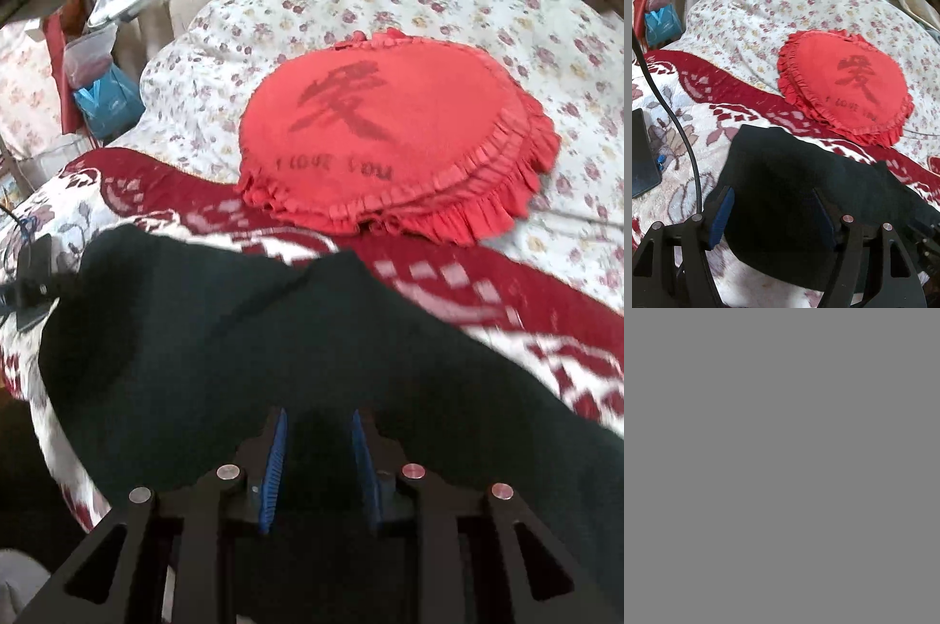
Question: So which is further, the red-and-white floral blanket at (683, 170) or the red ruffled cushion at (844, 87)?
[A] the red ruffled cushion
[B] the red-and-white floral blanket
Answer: A

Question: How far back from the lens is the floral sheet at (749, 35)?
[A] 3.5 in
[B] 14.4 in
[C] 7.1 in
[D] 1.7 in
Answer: B

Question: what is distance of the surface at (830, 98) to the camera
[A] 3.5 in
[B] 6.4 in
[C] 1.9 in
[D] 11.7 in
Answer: D

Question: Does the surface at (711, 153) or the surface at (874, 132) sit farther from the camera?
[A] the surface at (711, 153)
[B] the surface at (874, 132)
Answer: B

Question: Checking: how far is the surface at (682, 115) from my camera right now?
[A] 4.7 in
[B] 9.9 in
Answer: B

